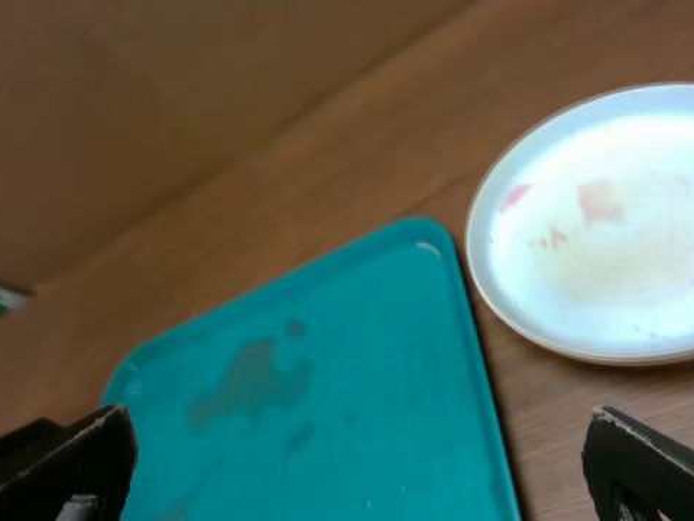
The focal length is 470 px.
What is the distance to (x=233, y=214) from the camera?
595 millimetres

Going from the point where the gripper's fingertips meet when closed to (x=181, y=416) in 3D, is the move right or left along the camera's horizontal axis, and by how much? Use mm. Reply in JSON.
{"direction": "left", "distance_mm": 155}

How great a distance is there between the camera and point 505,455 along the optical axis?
0.249 m

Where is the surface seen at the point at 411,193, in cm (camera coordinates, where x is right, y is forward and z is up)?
(5.8, 42.3, 6.1)

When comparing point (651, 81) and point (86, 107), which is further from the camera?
point (86, 107)

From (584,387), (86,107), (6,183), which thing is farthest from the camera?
(6,183)

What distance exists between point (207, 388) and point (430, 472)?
0.240 m

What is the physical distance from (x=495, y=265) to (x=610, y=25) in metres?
0.250

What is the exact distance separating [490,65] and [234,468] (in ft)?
1.410

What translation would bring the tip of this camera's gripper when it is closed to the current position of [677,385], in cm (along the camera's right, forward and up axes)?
(16.3, 13.3, -2.8)

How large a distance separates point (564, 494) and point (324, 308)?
228mm

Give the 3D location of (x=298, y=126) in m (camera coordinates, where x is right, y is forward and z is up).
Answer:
(-0.064, 0.621, 0.177)

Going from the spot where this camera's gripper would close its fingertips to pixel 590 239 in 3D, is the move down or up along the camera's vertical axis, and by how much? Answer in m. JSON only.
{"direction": "up", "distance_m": 0.048}

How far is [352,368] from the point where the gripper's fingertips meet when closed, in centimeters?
26.1

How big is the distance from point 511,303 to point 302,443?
0.179 metres

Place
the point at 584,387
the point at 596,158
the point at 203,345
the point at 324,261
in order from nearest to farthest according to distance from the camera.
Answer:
the point at 584,387 < the point at 596,158 < the point at 324,261 < the point at 203,345

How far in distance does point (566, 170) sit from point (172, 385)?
1.333 ft

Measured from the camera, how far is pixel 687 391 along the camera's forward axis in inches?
8.85

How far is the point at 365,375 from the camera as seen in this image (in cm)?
34.2

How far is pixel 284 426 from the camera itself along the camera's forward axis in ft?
1.181

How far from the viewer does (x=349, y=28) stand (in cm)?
53.1

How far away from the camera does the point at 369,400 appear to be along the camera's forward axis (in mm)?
328

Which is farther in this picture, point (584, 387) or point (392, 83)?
point (392, 83)

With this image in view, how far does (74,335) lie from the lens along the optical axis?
683mm

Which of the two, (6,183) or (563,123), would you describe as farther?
(6,183)

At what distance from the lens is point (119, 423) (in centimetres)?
9.1

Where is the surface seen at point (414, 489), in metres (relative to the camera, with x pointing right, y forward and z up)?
(0.040, 0.276, -0.136)
